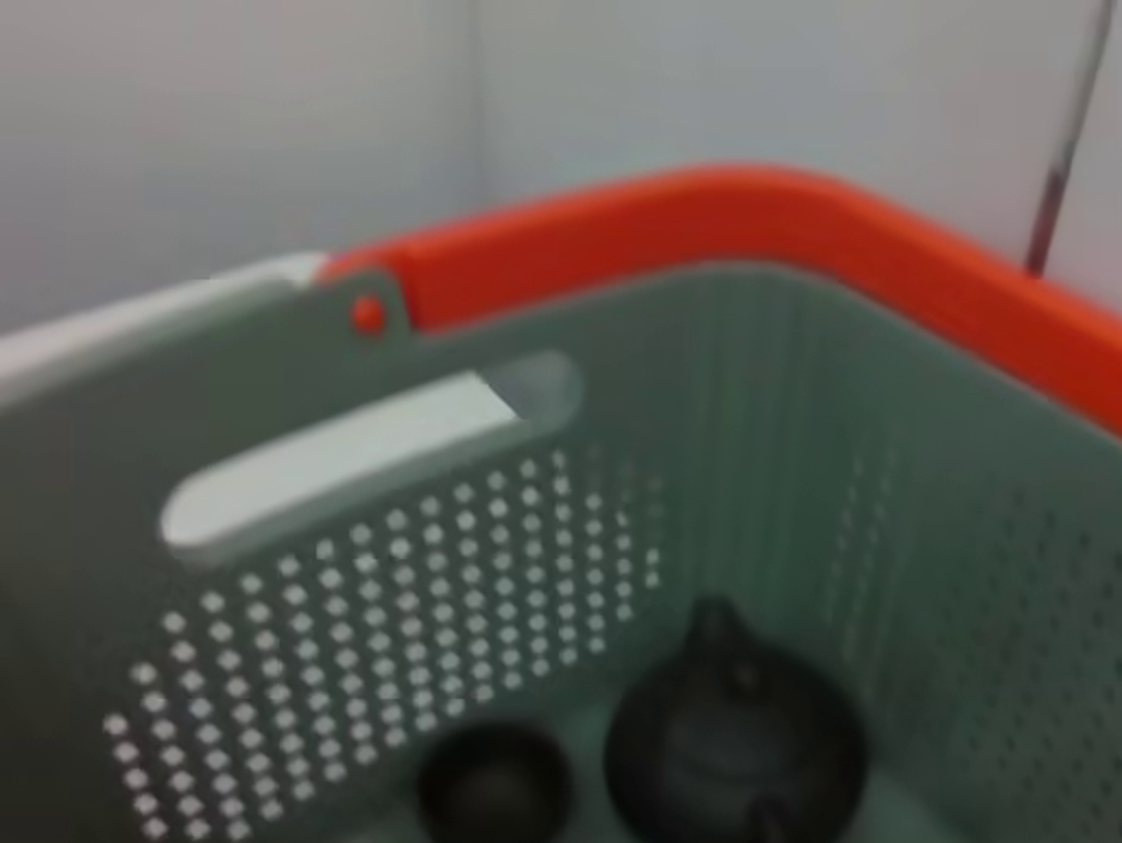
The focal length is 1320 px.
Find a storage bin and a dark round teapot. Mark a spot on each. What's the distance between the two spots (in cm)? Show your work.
Storage bin: at (1094, 579), depth ≈ 33.3 cm
Dark round teapot: at (734, 747), depth ≈ 38.6 cm
Gap across the image ≈ 10.3 cm
Depth gap = 38.6 - 33.3 = 5.3 cm
Total distance = sqrt(gap across the image^2 + depth gap^2) = sqrt(10.3^2 + 5.3^2) = 11.6 cm
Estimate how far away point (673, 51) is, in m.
0.50
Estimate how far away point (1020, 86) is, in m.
0.34
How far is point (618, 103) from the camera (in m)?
0.55
